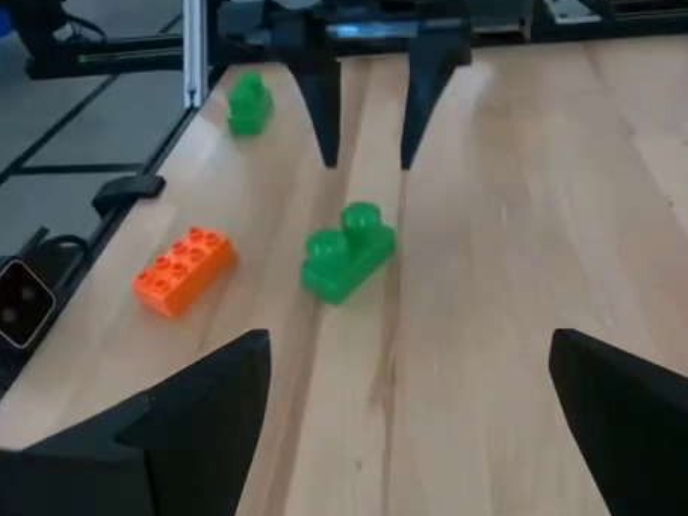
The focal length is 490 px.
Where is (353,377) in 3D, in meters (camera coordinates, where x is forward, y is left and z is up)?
(0.263, -0.005, -0.064)

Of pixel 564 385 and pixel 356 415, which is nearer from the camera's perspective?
pixel 564 385

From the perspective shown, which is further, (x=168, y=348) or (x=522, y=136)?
(x=522, y=136)

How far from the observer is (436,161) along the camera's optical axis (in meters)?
0.400

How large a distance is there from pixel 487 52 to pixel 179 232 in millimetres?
390

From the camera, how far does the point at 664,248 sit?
298mm

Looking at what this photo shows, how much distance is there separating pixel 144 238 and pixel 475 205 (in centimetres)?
24.9

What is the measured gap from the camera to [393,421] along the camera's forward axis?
0.791ft

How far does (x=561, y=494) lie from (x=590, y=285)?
12.8 cm

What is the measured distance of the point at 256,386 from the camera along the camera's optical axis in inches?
3.73

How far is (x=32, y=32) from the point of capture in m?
0.621

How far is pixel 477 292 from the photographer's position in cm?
29.4

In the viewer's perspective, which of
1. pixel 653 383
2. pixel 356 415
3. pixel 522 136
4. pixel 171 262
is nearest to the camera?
pixel 653 383

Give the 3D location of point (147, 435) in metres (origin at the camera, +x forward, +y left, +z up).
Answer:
(0.062, 0.025, -0.022)

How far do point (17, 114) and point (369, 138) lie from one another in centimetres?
280.2

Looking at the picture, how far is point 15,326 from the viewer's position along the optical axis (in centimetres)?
29.4

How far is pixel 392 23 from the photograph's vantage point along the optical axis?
25.6 cm

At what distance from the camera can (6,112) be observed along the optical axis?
8.568ft

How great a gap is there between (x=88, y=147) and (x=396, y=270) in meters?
2.253

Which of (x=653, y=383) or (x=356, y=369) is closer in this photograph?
(x=653, y=383)

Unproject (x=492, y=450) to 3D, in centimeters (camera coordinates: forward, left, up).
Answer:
(22.3, -6.9, -8.9)

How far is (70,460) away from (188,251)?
0.291 meters

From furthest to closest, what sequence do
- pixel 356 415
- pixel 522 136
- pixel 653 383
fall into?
pixel 522 136 → pixel 356 415 → pixel 653 383
